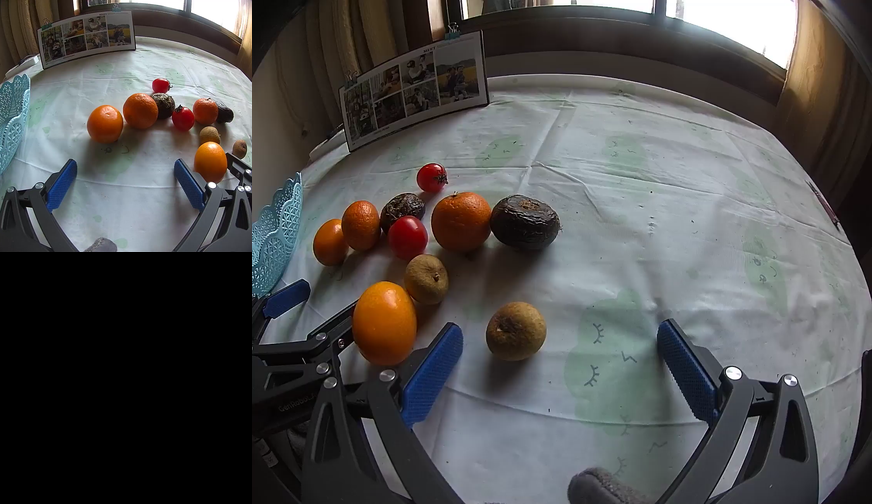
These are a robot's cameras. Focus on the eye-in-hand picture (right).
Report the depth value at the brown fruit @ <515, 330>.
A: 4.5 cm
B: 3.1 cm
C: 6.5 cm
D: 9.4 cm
D
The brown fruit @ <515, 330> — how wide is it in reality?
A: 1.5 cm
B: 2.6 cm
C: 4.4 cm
B
